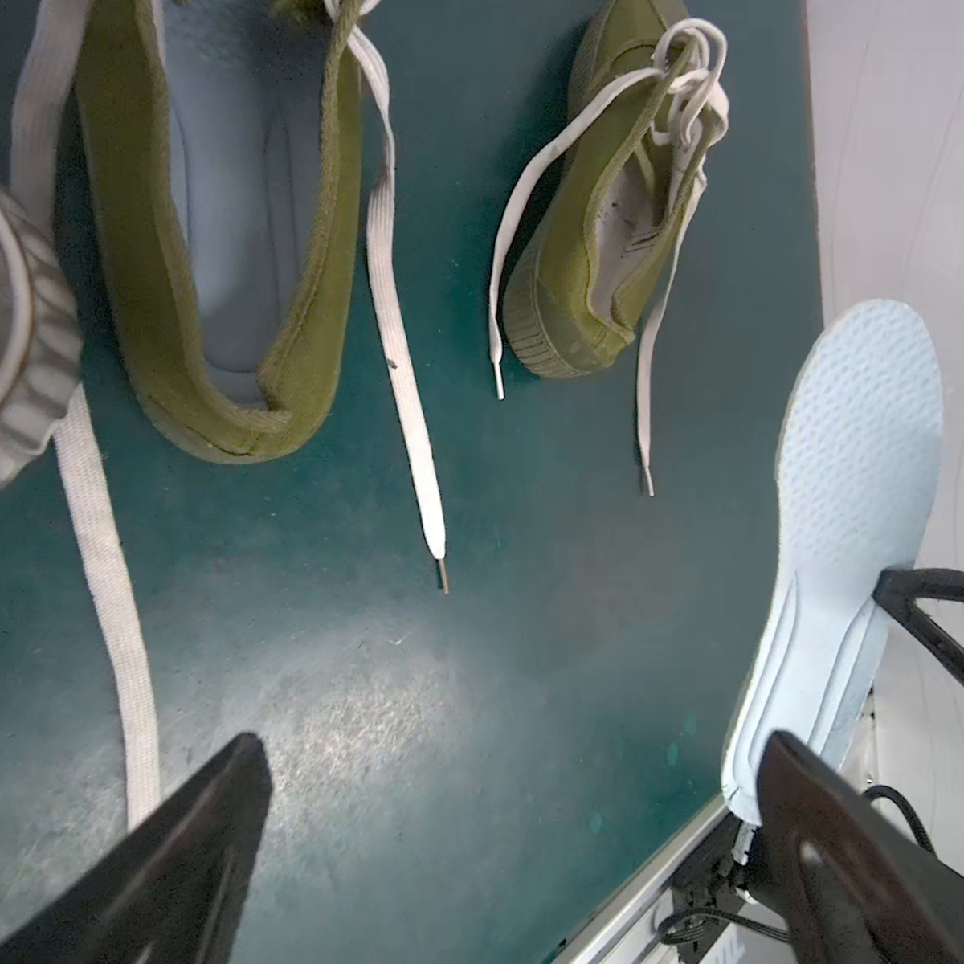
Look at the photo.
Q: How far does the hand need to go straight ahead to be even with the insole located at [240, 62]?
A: Roughly 204 millimetres.
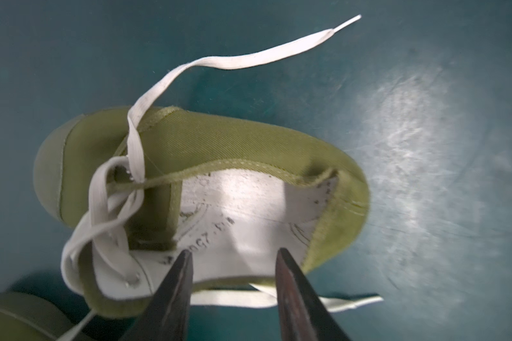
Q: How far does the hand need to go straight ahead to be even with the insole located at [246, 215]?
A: Roughly 53 millimetres.
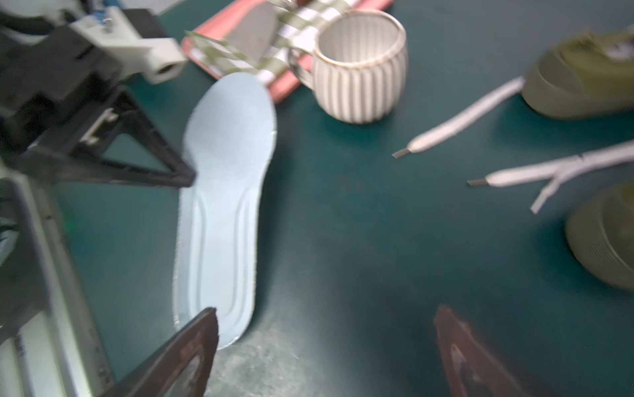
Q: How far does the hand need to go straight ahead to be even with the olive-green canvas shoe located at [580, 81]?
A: Roughly 176 millimetres.
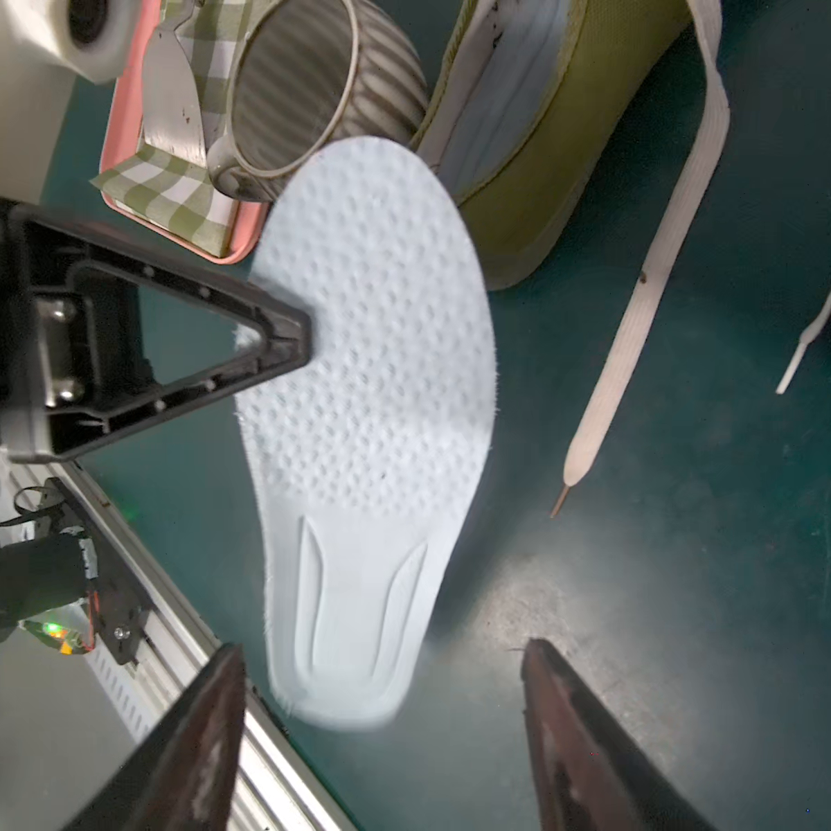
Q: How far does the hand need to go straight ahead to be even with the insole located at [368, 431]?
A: Roughly 75 millimetres.
